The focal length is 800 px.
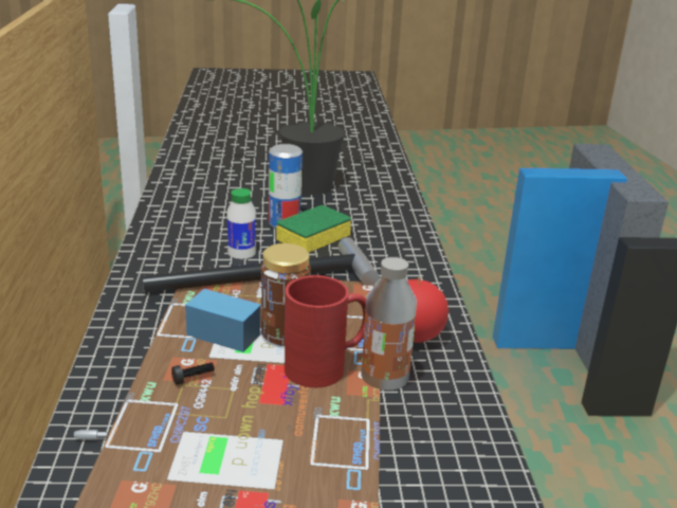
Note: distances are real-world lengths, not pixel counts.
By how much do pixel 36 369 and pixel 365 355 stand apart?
1.095m

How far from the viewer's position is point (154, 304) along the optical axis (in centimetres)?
110.5

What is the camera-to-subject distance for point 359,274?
1177 millimetres

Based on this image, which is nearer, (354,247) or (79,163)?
(354,247)

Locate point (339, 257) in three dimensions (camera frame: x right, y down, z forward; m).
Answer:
(0.001, 0.006, 1.200)

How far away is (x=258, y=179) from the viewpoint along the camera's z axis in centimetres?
153.2

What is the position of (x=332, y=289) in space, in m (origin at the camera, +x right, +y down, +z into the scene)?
(-0.007, 0.043, 0.965)

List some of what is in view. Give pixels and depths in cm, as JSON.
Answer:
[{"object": "plug", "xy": [89, 434], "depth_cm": 84.3}, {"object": "block", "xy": [223, 320], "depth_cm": 100.0}, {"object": "hammer", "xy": [253, 271], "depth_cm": 115.9}]

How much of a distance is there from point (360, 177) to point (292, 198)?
285 millimetres

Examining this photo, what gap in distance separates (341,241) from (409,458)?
471 mm

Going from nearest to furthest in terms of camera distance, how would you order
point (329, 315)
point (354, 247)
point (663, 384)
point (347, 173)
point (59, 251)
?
1. point (329, 315)
2. point (354, 247)
3. point (347, 173)
4. point (59, 251)
5. point (663, 384)

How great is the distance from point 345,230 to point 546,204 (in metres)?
1.232

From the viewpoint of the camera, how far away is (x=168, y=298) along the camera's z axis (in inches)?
44.09

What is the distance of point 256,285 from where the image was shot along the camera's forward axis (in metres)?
1.164

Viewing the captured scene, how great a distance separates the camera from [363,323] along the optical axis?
0.984 meters

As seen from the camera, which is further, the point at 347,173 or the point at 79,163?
the point at 79,163

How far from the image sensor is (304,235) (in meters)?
1.248

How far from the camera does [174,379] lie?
0.941m
